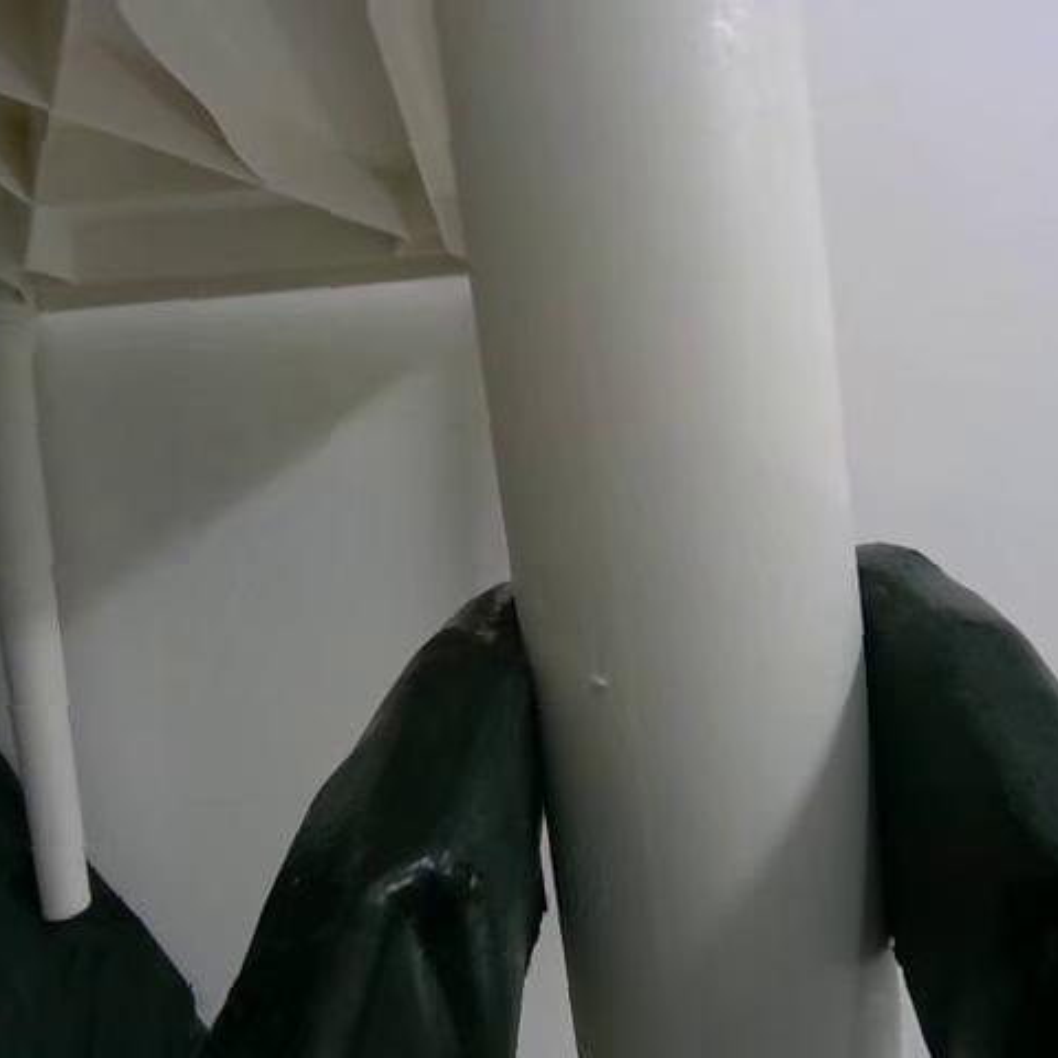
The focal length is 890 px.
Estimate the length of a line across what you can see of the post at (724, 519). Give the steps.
Physical span: about 3.0 cm
Edges: (510, 545), (849, 505)
Span in the image = sqrt((849 - 510)^2 + (545 - 505)^2) = 341 px
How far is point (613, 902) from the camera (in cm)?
7.7
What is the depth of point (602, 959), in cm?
7.9
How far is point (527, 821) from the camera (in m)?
0.074
